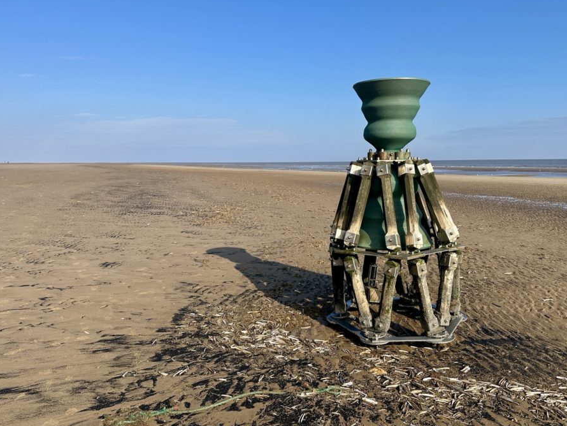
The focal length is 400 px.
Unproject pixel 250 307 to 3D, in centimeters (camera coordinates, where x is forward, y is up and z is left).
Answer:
(643, -153, 54)

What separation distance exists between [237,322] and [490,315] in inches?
153

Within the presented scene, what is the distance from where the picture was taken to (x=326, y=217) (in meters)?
15.5

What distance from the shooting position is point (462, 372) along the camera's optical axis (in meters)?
4.35

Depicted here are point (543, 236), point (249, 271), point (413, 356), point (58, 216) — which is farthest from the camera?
point (58, 216)

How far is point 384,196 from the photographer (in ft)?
15.6

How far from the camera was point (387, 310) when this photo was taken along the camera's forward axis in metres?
4.90

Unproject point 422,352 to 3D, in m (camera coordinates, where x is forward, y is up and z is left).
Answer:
(4.83, -1.71, -1.71)

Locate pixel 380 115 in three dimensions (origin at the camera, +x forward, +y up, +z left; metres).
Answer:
(4.88, 1.22, -1.21)

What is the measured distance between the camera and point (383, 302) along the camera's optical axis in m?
4.88

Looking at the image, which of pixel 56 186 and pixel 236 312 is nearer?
pixel 236 312

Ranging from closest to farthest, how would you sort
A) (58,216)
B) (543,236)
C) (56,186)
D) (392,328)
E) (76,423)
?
1. (76,423)
2. (392,328)
3. (543,236)
4. (58,216)
5. (56,186)

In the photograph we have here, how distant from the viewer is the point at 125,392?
13.1 ft

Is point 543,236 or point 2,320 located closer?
point 2,320

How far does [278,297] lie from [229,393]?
9.78 feet

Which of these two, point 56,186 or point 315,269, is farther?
point 56,186

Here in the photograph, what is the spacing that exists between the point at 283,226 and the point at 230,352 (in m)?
8.82

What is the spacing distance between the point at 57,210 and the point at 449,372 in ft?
52.4

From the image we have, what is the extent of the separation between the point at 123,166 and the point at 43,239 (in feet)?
219

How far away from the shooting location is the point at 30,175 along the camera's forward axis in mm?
36754

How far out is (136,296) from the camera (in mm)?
6924

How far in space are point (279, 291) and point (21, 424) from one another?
14.0 feet

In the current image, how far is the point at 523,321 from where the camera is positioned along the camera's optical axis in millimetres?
5867
